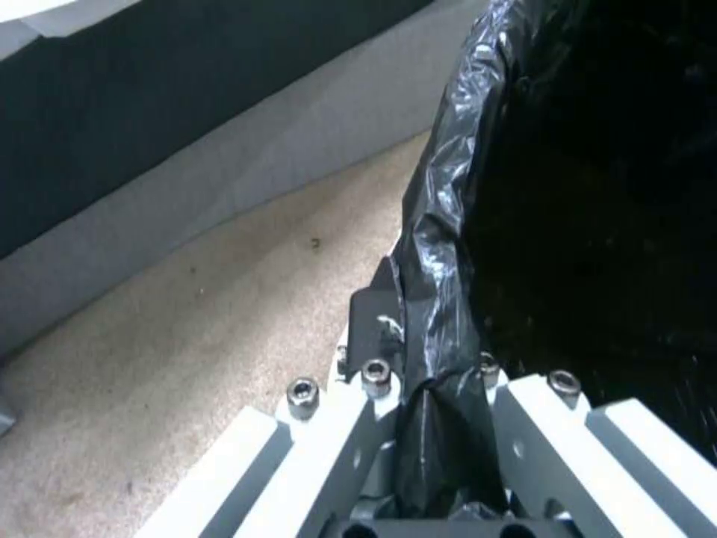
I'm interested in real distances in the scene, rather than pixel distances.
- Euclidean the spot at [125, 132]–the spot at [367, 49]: 0.341 meters
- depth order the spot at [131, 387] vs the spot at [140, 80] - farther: the spot at [131, 387]
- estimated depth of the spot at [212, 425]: 0.449 meters
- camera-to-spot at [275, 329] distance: 0.505 meters
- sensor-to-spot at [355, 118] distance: 0.615 meters
